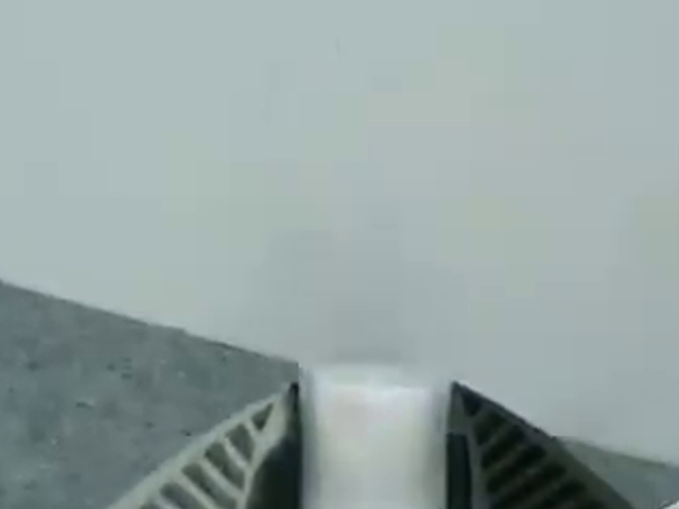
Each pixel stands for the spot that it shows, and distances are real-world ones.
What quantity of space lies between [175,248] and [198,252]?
12 mm

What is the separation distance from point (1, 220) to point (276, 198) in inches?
5.35

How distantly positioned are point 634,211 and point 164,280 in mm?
244

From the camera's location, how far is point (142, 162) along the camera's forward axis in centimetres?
47.6

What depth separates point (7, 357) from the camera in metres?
0.450

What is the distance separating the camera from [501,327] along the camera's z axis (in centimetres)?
53.0

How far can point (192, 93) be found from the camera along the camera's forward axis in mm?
454

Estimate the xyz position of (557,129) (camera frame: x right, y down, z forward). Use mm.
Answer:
(103, -59, 452)

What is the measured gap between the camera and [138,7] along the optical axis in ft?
1.421

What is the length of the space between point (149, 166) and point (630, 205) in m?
0.236

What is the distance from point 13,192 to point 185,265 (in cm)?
8.8

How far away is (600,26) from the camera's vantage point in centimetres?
42.3

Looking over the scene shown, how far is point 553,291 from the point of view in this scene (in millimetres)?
511

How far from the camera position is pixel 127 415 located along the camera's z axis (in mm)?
446

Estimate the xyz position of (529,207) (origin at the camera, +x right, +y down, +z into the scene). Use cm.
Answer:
(9.5, -2.4, 47.7)

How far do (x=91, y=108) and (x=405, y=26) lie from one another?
149 millimetres

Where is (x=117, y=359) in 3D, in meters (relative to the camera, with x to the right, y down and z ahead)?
(-0.104, 0.050, 0.471)

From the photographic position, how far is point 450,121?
1.486ft
